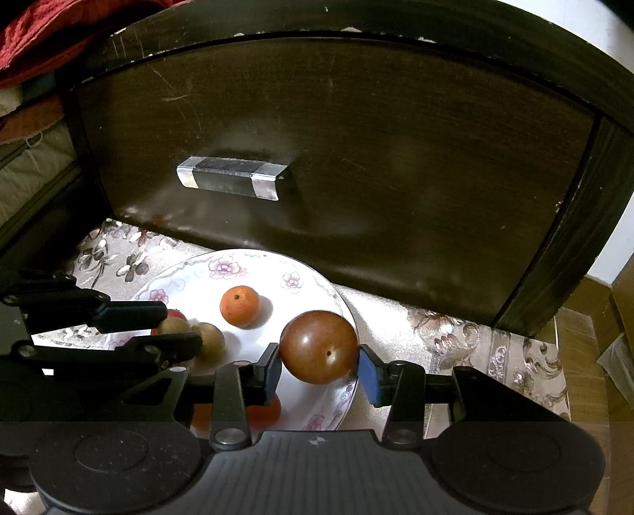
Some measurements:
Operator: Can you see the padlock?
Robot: no
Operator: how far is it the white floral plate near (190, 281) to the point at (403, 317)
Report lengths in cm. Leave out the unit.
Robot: 17.3
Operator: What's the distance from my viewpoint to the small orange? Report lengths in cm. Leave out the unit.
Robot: 20.0
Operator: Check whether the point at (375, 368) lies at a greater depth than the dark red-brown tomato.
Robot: no
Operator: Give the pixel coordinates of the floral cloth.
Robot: (475, 340)
